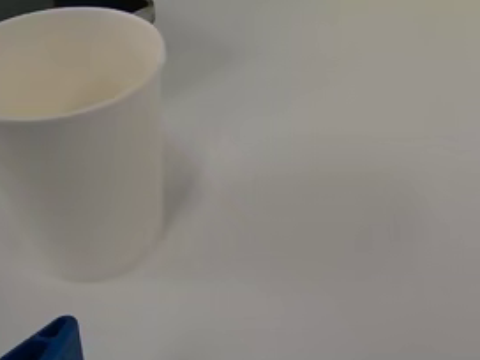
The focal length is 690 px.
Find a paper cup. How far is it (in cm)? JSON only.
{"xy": [75, 124], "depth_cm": 20.7}
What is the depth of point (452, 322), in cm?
25.1
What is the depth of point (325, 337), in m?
0.244
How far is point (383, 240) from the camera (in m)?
0.282
